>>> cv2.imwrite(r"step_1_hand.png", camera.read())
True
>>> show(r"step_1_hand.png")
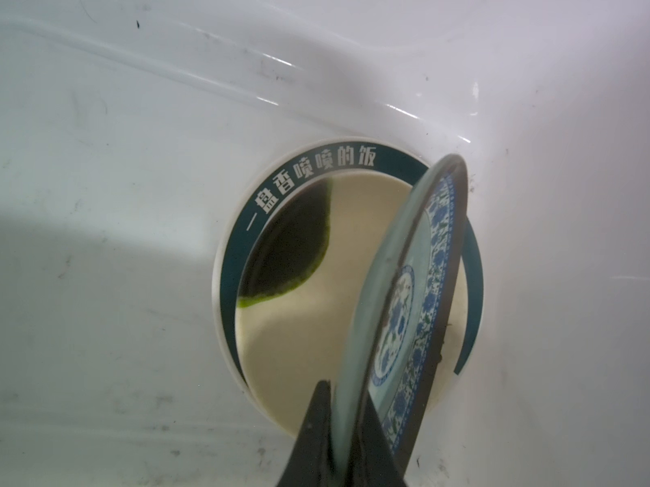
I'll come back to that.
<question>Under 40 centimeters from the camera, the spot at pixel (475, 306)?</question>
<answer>yep</answer>
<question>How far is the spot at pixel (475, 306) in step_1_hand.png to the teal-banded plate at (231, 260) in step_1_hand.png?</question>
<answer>roughly 16.7 centimeters</answer>
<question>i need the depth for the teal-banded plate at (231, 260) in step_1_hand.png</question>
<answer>roughly 15.7 centimeters</answer>
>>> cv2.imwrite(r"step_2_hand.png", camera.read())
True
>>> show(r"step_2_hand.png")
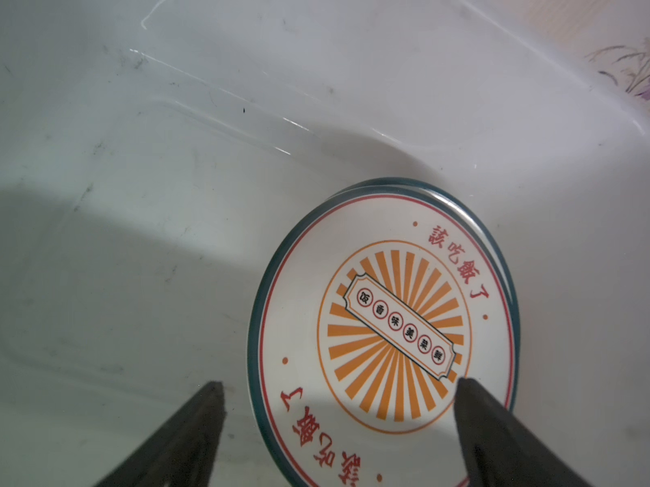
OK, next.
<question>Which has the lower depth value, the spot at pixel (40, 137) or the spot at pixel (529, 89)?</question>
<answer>the spot at pixel (529, 89)</answer>
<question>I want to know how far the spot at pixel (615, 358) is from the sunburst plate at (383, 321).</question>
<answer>roughly 13.6 centimeters</answer>
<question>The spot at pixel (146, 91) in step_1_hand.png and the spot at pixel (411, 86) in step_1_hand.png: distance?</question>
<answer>roughly 16.9 centimeters</answer>
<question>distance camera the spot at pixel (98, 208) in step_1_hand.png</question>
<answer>roughly 16.1 centimeters</answer>
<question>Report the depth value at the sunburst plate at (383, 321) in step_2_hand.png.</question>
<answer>roughly 17.6 centimeters</answer>
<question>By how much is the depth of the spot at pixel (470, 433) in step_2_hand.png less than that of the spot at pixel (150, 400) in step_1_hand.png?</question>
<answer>7.5 centimeters</answer>
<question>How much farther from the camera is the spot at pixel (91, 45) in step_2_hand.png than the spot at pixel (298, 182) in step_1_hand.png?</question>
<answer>4.6 centimeters</answer>
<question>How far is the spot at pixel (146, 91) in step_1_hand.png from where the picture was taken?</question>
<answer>roughly 17.0 centimeters</answer>
